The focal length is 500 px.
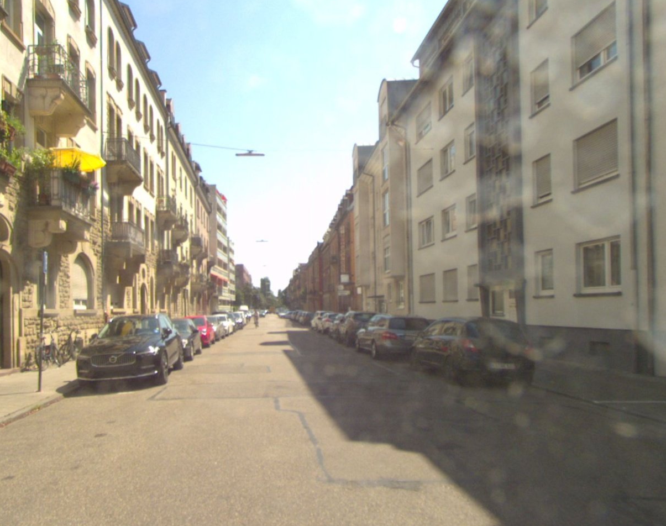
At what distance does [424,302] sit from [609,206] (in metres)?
14.0

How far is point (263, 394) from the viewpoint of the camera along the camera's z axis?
977cm

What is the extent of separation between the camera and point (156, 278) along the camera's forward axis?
30111 mm

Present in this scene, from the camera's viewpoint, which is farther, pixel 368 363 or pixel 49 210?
pixel 368 363

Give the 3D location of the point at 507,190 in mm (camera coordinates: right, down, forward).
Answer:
(6154, -2586, 19919)

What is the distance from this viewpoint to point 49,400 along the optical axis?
30.7 feet

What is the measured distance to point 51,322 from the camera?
14.3 m

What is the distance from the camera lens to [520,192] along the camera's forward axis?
1725 cm

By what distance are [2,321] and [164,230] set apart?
22.6 meters

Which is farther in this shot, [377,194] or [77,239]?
[377,194]

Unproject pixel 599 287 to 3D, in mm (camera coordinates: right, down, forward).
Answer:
(6895, 734, 14483)

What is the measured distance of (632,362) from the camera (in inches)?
494

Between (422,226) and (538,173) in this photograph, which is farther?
(422,226)

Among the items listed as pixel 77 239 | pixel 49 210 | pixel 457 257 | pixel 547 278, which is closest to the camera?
pixel 49 210

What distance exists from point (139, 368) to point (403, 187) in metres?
22.9

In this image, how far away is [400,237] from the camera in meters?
30.2

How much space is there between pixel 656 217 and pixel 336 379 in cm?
772

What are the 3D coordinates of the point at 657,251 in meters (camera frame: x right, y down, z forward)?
(6.76, -0.16, 11.85)

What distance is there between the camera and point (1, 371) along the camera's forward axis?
38.4 ft

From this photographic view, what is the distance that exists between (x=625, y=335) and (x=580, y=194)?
395 centimetres

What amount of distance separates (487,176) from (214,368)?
12.2 meters

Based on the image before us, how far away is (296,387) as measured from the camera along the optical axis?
10.7m

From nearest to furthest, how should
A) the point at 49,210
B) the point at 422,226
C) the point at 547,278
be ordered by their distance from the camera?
the point at 49,210 < the point at 547,278 < the point at 422,226
